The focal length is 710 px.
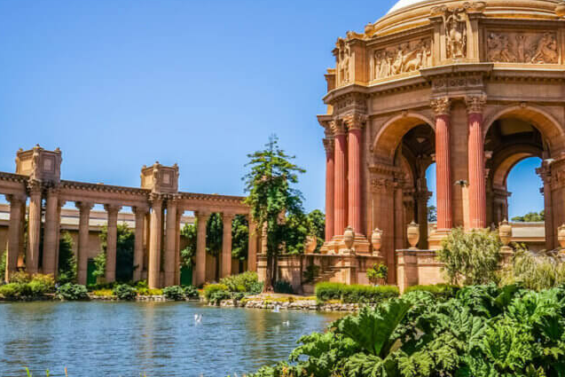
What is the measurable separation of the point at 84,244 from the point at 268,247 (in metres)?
21.7

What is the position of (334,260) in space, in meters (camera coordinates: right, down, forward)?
(3.00, 4.10, 40.73)

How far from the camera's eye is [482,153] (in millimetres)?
38648

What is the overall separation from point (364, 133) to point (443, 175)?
6786mm

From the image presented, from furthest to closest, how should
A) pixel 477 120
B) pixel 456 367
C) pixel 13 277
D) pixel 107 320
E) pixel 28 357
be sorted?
1. pixel 13 277
2. pixel 477 120
3. pixel 107 320
4. pixel 28 357
5. pixel 456 367

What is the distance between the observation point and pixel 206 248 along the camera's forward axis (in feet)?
238

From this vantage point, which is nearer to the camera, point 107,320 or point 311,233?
point 107,320

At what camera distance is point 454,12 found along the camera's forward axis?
129 ft

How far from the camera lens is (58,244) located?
5945cm

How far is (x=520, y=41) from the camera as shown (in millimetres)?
39840

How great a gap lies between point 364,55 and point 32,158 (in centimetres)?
3067

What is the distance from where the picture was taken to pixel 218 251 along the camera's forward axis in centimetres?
7277

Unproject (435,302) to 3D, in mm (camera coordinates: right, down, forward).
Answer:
(1830, 1353, 8469)

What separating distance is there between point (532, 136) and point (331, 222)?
18.1 metres

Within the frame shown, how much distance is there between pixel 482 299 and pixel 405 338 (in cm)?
127

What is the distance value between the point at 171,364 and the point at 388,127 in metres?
31.6

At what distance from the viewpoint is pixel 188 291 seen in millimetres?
56286

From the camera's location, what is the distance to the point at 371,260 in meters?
41.7

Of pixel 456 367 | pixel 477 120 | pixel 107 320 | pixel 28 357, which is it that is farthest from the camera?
pixel 477 120

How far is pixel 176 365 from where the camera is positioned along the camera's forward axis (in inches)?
522

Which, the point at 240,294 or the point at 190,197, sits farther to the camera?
the point at 190,197

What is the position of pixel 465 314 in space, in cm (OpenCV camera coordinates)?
(206, 142, 799)

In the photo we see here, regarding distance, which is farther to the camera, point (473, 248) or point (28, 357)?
point (473, 248)
